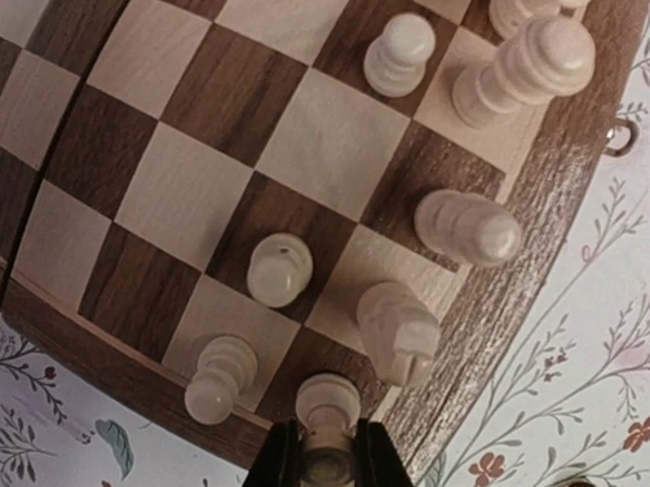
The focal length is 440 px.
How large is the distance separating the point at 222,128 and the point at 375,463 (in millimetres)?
86

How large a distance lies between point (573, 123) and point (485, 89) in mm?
40

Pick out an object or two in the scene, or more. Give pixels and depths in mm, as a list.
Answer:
- board (175, 109): 109 mm

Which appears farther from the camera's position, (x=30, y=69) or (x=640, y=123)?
(x=640, y=123)

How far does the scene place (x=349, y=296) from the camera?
115mm

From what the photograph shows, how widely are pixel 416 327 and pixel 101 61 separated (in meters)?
0.109

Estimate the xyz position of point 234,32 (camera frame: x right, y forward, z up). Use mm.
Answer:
(-24, 106, 56)

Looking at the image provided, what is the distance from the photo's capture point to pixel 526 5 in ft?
0.295

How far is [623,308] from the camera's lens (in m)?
0.140

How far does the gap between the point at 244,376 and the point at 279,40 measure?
3.45 inches

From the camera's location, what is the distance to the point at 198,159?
111 mm

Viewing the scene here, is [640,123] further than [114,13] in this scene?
Yes

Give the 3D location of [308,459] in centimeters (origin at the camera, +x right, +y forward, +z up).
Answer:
(-0.3, 8.5, -4.5)

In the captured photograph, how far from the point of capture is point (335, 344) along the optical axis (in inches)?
4.57

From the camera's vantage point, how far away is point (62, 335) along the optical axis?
0.382ft

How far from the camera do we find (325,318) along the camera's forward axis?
0.115 m

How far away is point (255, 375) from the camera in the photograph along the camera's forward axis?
0.116 m

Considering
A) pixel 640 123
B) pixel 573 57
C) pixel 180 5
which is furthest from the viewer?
pixel 640 123
